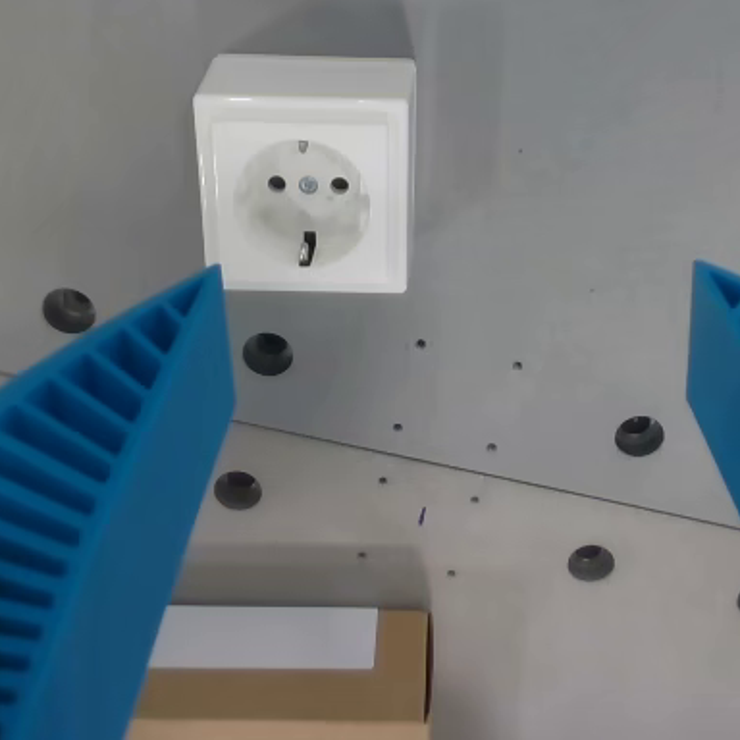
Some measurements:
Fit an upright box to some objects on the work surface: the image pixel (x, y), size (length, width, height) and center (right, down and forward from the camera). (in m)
- white power socket: [305, 164], [0.061, 0.061, 0.047], [-0.017, -0.063, 0.358] m

